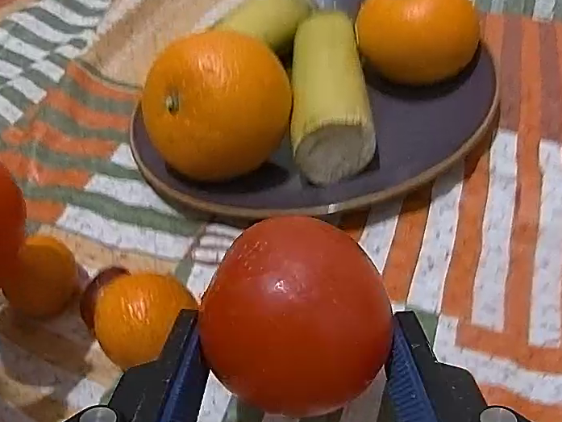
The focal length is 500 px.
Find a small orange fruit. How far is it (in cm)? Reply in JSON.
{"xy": [215, 94], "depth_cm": 18.9}
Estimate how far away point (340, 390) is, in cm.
9.7
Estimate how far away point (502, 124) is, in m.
0.223
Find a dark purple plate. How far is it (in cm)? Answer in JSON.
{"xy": [430, 127], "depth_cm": 22.3}
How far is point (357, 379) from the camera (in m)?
0.097
